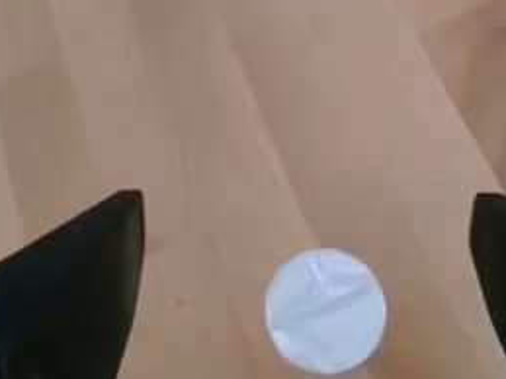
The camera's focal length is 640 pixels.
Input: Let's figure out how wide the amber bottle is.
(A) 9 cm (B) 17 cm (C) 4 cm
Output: C
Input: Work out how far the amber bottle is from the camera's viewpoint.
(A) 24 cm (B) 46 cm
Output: A
